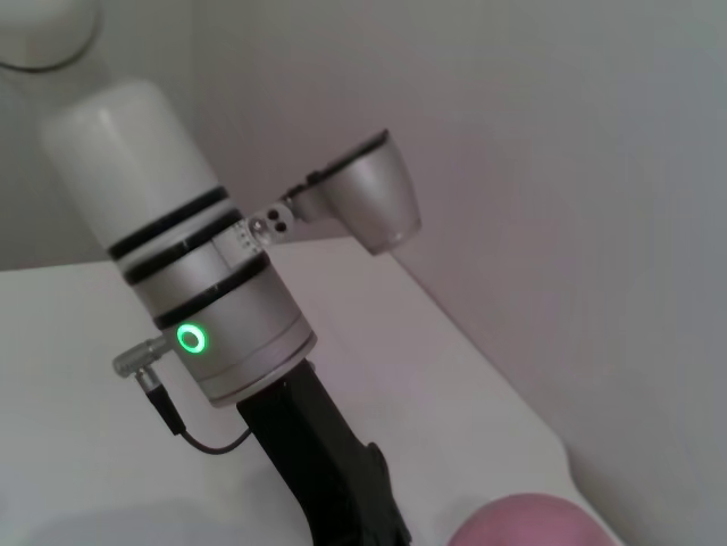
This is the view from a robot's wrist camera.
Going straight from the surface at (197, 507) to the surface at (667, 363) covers 13.8 inches.
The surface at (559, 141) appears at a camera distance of 21.8 inches.
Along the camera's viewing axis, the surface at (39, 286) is 26.0 inches out.
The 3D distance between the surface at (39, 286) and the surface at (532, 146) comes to 18.7 inches.
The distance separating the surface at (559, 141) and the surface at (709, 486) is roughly 11.0 inches.
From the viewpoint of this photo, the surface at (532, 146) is 22.9 inches away.
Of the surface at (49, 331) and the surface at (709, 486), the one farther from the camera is the surface at (49, 331).
